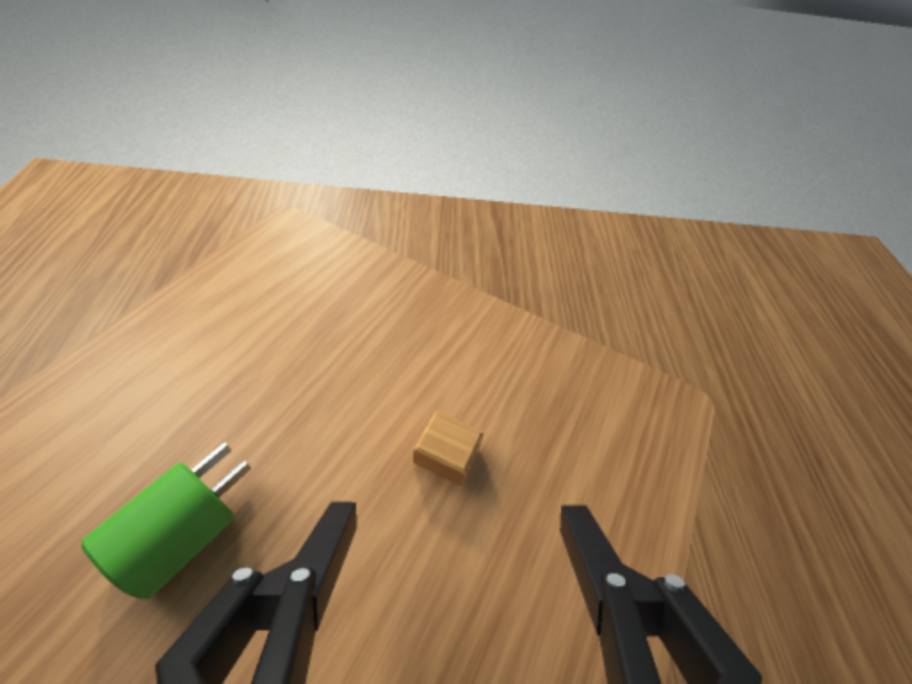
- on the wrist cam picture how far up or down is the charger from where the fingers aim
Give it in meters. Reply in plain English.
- Nudge it 0.004 metres down.
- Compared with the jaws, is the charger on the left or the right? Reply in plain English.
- Left, judging by the image.
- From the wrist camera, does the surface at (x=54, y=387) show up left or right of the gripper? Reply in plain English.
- My answer: left.
